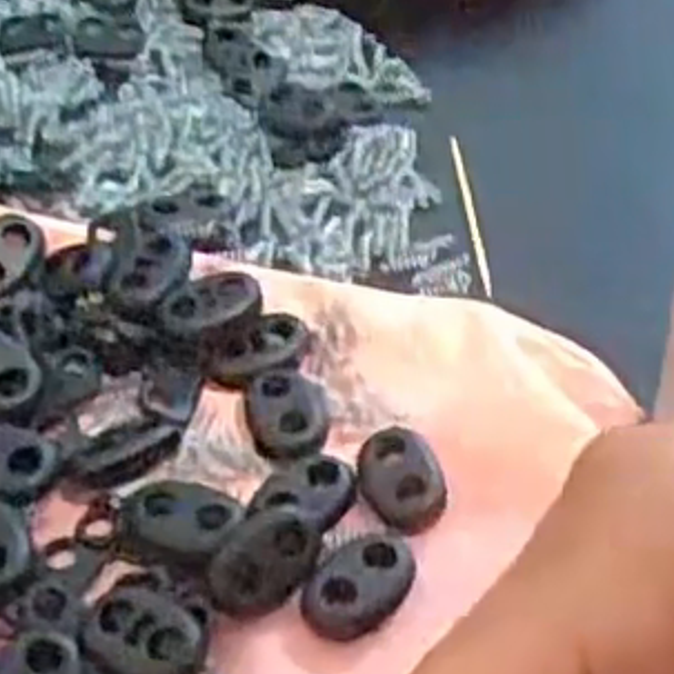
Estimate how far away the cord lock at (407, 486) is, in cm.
24.8
